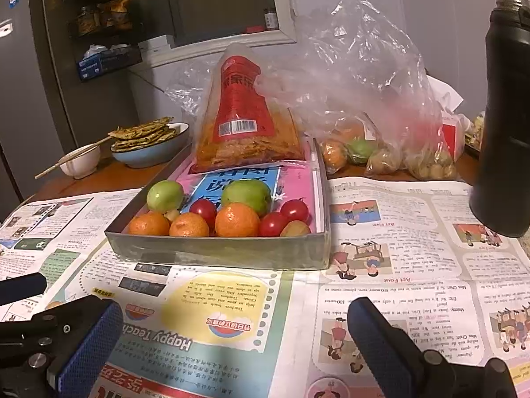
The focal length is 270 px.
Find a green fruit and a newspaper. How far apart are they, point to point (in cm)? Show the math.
Green fruit: pixel (253, 193), depth ≈ 27.4 cm
Newspaper: pixel (228, 368), depth ≈ 16.7 cm
Offset across the image ≈ 13.2 cm
Depth offset = 27.4 - 16.7 = 10.7 cm
Total distance = √(offset across the image² + depth offset²) = √(13.2² + 10.7²) = 17.0 cm
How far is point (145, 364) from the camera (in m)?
0.175
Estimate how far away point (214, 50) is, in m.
1.199
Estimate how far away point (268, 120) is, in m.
0.400
